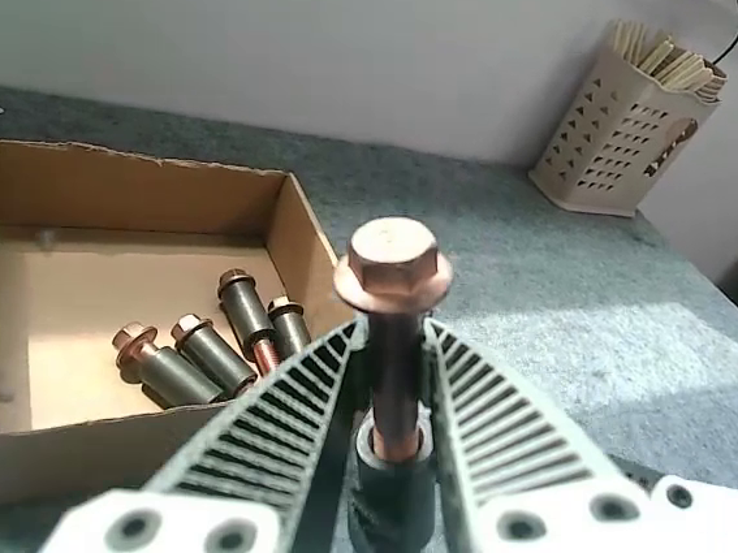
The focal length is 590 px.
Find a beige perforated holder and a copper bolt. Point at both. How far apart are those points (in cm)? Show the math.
Beige perforated holder: at (628, 124), depth ≈ 53.8 cm
Copper bolt: at (393, 271), depth ≈ 10.5 cm
Gap across the image ≈ 22.8 cm
Depth gap = 53.8 - 10.5 = 43.3 cm
Straight-line distance = √(gap across the image² + depth gap²) = √(22.8² + 43.3²) = 48.9 cm
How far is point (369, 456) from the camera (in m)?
0.13
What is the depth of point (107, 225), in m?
0.33
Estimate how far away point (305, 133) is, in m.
0.51
